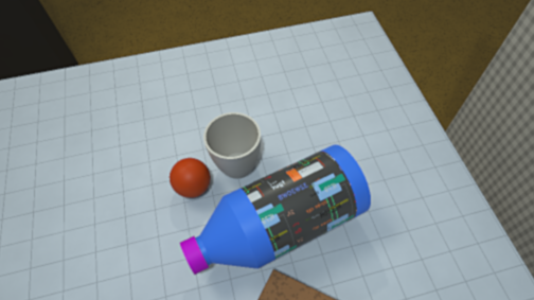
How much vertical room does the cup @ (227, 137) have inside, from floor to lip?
5.3 centimeters
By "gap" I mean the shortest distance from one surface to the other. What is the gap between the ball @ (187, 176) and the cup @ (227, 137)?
0.8 centimeters
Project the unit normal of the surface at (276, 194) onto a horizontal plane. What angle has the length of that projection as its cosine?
86°
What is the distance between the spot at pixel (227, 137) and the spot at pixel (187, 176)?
6.4 centimeters
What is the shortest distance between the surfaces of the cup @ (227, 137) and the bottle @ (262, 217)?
2.2 centimeters
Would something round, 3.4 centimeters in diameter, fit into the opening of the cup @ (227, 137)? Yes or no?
yes
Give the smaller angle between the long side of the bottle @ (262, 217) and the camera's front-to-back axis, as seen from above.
65°
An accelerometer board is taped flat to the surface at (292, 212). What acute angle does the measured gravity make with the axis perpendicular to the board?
29°
